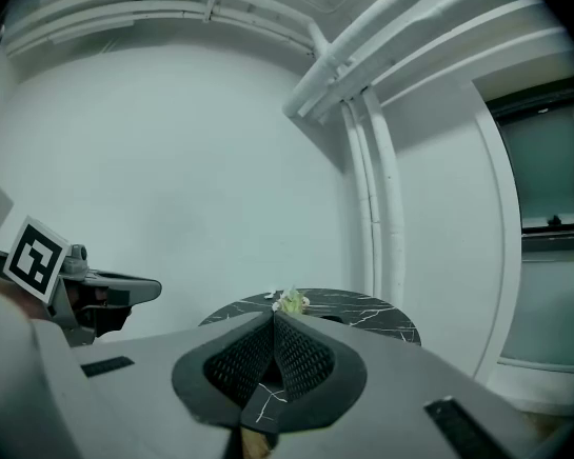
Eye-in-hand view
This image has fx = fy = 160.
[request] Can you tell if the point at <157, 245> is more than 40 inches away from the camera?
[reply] no
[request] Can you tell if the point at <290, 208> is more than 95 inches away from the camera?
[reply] no
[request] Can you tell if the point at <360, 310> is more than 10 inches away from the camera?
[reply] yes
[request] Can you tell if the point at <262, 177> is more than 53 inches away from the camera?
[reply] no
